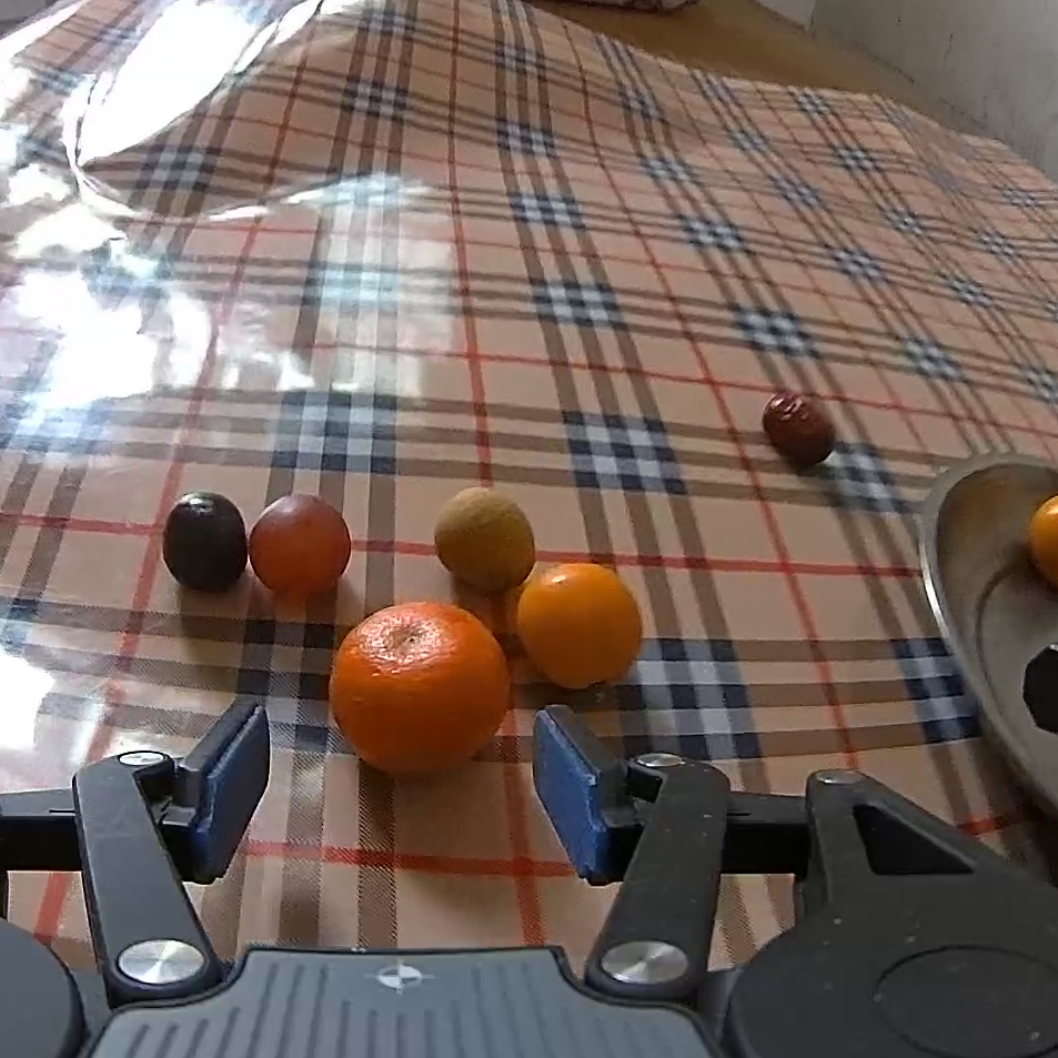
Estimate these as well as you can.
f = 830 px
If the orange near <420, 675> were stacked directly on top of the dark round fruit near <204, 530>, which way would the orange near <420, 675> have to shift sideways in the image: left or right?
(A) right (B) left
(B)
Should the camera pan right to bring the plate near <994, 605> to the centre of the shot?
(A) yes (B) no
(A)
